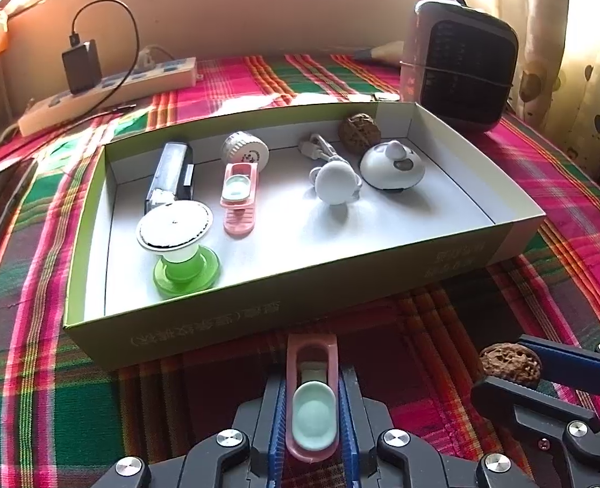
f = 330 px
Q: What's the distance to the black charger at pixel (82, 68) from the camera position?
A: Roughly 31.0 centimetres.
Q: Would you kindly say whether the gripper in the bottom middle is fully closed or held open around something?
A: It is held partly open, with its jaws around a pink object that has a pale green oval part.
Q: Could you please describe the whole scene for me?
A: A shallow box with green outer sides and a white interior sits on a colourful plaid cloth, holding several small items, including a walnut and a round white-topped object on a green base. In front of it, one gripper holds a pink and pale green object, while another at the right holds a walnut. Behind the box are a power strip with a black plug-in adapter and a dark, rounded appliance.
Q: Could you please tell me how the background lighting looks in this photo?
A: Bright light comes in at the back of the scene, near the upper corners, leaving some of the objects there in shadow.
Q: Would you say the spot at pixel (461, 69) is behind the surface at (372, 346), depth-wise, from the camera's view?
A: Yes.
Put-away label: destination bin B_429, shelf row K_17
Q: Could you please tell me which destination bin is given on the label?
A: Bin B_429
